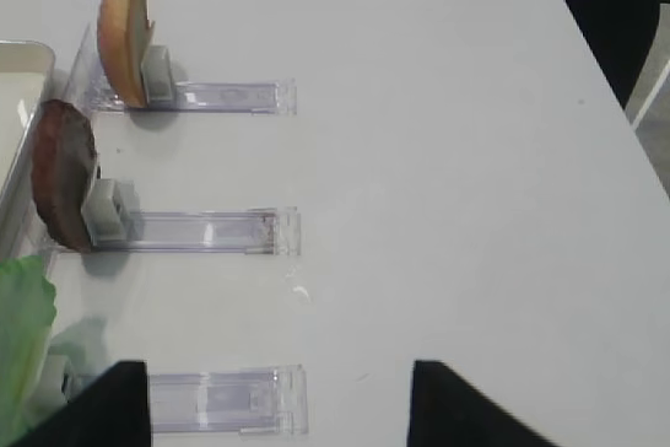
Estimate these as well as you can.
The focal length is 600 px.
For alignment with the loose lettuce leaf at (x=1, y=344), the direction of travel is left.
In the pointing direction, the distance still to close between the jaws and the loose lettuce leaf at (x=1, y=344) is 13.6 cm.
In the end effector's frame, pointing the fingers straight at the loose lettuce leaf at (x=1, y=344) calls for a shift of 12.4 cm left and 6.0 cm down.
